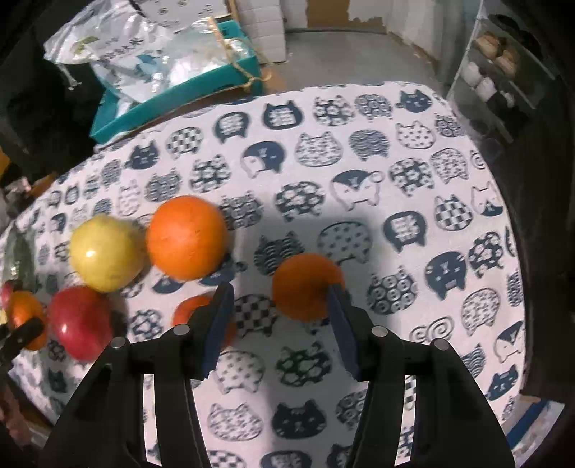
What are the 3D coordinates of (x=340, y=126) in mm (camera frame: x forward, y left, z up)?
(190, -60, 102)

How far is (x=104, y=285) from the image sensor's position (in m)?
0.138

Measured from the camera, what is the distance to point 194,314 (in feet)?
0.296

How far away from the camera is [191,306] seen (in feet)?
0.439

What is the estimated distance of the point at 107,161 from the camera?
0.205 m

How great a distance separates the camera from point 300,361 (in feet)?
0.464

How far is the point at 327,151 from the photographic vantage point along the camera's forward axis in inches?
7.40

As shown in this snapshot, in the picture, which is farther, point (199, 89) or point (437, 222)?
point (199, 89)

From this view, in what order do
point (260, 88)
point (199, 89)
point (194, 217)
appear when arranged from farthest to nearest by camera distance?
point (260, 88)
point (199, 89)
point (194, 217)

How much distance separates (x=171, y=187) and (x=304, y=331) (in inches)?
6.95

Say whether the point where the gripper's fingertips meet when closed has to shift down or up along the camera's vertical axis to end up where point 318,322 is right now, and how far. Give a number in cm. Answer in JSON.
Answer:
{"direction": "down", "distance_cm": 2.8}

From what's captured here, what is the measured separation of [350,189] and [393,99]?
0.124 m

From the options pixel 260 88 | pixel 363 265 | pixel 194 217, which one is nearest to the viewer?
pixel 194 217

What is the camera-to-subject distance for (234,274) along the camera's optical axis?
6.74 inches

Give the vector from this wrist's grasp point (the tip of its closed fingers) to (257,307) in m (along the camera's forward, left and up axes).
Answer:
(0.031, 0.016, -0.020)

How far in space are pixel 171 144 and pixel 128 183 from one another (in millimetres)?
65

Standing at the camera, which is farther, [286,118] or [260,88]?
[260,88]

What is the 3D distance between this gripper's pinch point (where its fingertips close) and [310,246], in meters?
0.055

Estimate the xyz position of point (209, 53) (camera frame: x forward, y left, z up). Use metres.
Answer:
(0.289, 0.123, 0.322)

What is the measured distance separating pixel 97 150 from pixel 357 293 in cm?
52.4

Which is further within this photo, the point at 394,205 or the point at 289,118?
the point at 289,118

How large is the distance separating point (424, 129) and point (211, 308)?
238 millimetres

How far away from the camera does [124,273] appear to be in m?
0.147

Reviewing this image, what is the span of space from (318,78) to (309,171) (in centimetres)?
84.5

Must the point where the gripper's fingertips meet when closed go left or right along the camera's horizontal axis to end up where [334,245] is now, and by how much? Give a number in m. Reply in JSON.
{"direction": "right", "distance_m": 0.042}

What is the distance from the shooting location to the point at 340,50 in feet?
2.794

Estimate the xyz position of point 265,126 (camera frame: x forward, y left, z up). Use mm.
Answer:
(193, 12, 100)
